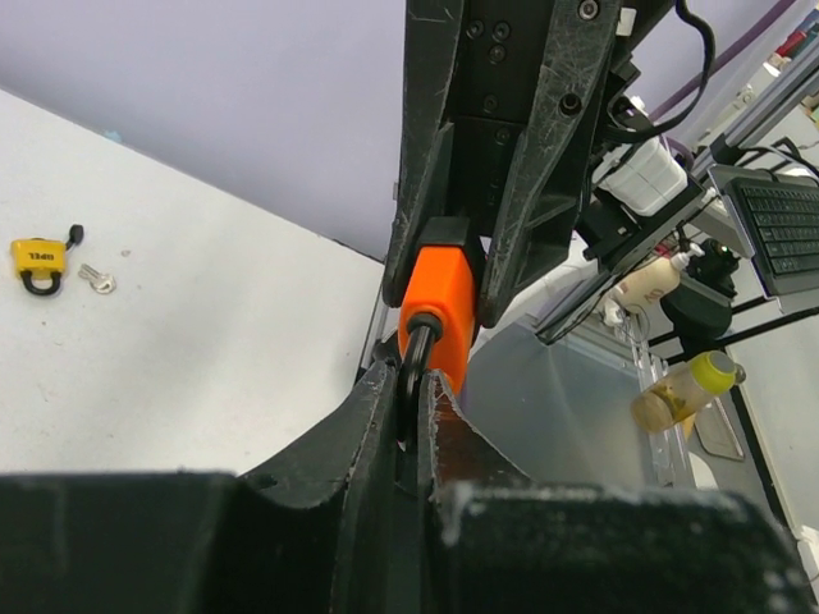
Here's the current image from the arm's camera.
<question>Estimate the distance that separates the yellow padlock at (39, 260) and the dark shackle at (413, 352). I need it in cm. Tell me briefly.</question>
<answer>Estimated: 60.7 centimetres.</answer>
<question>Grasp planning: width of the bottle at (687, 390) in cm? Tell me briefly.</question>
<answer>Around 7.2 centimetres across.</answer>
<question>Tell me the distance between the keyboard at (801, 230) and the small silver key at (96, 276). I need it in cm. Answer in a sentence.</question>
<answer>They're about 86.2 centimetres apart.</answer>
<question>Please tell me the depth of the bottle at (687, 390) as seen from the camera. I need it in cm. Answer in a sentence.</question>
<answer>The depth is 87.1 centimetres.</answer>
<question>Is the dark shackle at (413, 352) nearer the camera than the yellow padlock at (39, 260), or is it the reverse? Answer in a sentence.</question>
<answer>Pretty sure it's the dark shackle.</answer>
